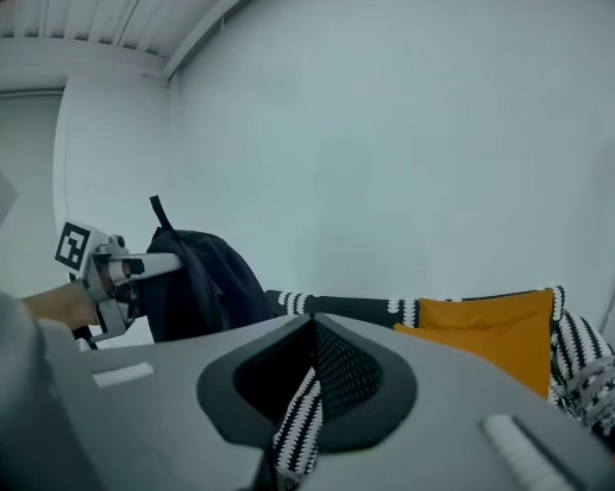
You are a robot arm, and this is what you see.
Depth reading at point (338, 375), in millimeters? 84 millimeters
Tell me: point (195, 227) or point (408, 128), which is nearer the camera? point (408, 128)
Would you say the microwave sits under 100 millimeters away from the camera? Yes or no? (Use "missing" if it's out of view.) missing
Find the backpack and give the pixel. (Use "missing" if it's out of view.) (194, 279)
